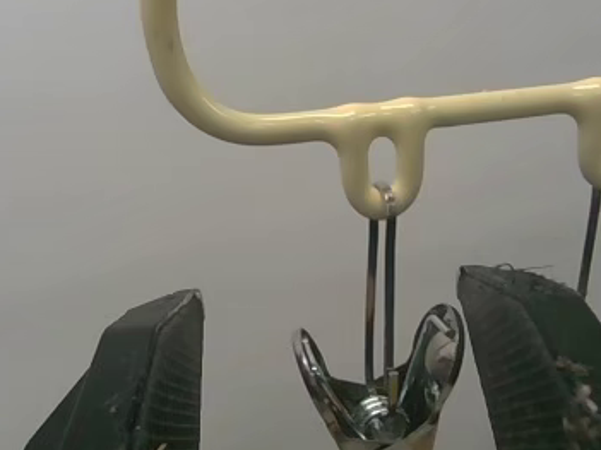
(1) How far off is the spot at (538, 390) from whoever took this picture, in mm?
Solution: Around 74 mm.
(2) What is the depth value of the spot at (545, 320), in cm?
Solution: Around 7.9 cm.
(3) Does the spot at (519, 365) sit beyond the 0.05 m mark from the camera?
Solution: Yes.
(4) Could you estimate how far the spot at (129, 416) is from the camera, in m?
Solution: Around 0.068 m.
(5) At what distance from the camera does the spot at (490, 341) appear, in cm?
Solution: Around 9.6 cm.
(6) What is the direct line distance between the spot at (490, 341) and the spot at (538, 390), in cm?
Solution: Around 2.2 cm.
